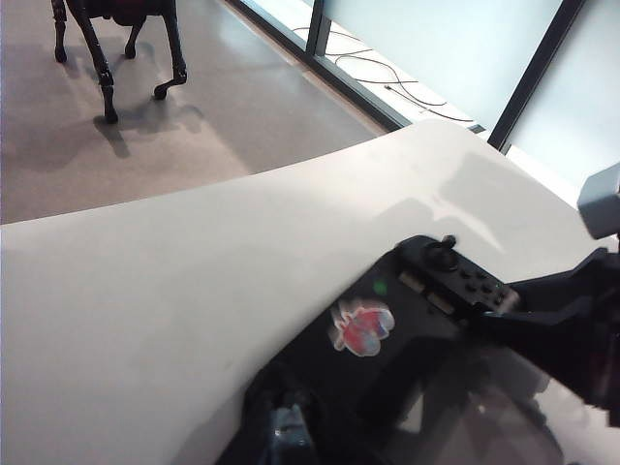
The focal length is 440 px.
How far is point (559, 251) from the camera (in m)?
0.451
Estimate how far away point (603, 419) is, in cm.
32.0
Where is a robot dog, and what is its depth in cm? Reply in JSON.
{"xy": [129, 17], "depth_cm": 140.1}
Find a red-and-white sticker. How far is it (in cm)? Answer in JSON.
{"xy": [360, 325], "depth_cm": 31.3}
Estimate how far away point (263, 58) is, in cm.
221.7
